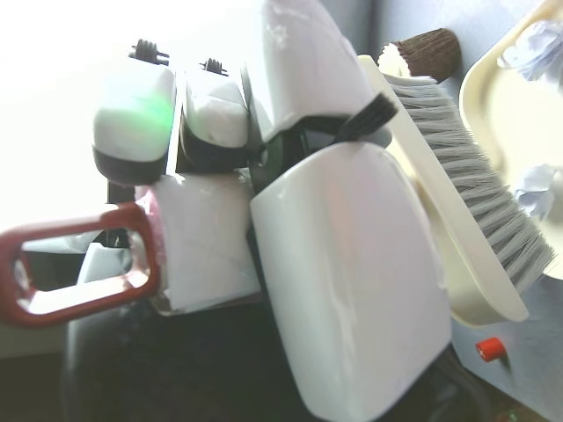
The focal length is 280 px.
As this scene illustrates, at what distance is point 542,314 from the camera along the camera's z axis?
29.0cm

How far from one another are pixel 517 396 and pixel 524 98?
457 millimetres

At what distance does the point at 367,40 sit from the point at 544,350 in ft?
1.555

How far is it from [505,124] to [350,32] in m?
0.259

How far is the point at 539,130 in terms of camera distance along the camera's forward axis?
0.672 ft

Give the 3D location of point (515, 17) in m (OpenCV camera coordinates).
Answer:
(0.169, -0.153, 0.189)

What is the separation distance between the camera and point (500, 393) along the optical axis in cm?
47.0

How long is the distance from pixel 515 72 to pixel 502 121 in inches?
1.80

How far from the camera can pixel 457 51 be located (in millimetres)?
259

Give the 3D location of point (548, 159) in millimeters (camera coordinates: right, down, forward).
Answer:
(208, -52, 207)

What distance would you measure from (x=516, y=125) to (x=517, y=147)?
0.020 m

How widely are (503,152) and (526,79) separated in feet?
0.233

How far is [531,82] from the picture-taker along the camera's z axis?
19.5cm

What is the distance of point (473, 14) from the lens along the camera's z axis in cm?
22.3

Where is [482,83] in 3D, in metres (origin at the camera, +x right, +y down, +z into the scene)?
(0.175, -0.126, 0.235)

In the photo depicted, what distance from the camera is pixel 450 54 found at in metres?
0.257

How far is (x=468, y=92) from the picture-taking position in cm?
24.5

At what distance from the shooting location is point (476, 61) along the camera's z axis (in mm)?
246
